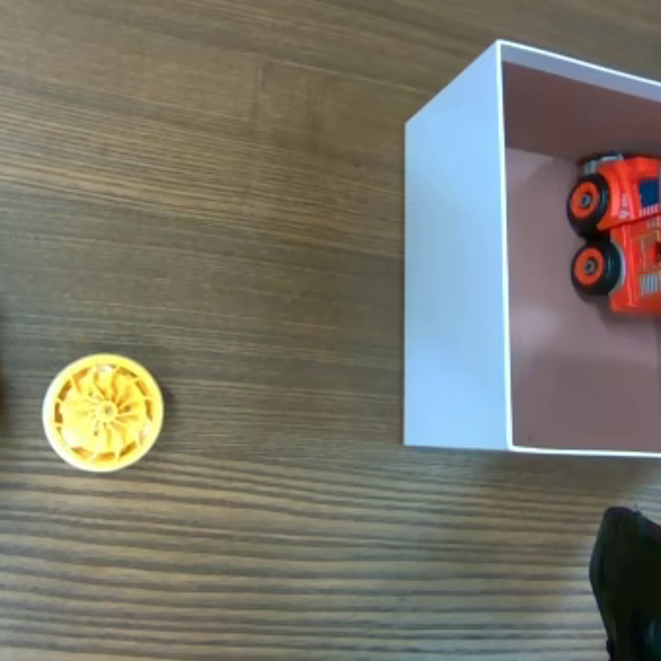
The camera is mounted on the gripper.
Compute the depth of the red toy in camera coordinates. Measure in meters. Answer: About 0.357 metres.
Would you need to slide right to line up with the red toy? (Y/N) Answer: Y
Need depth of the yellow disc from the camera. Measure in meters. Answer: It's roughly 0.275 metres from the lens.
